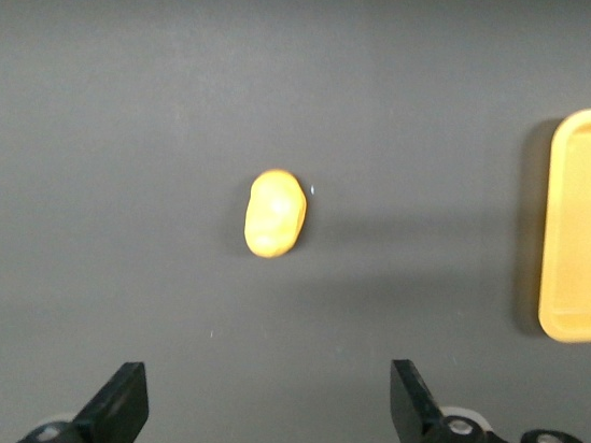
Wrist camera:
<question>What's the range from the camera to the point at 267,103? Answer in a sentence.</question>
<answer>From the viewpoint of this photo, the point at 267,103 is 46.2 cm away.</answer>
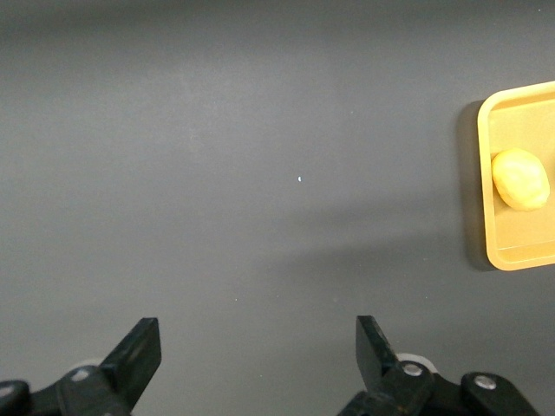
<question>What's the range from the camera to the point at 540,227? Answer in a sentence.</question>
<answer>From the viewpoint of this photo, the point at 540,227 is 51.7 cm away.</answer>
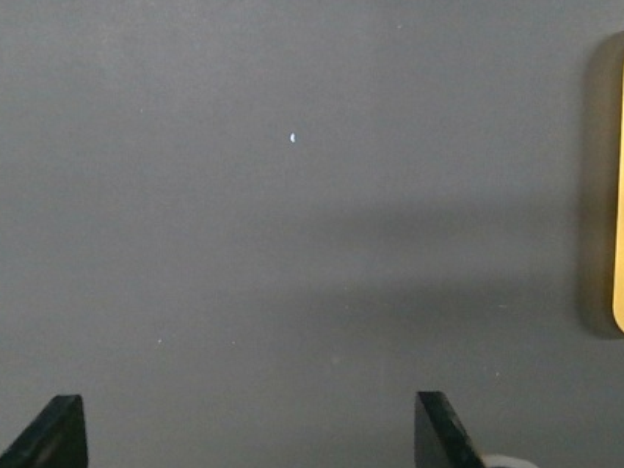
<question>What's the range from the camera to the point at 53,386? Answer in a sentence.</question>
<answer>From the viewpoint of this photo, the point at 53,386 is 52.4 cm away.</answer>
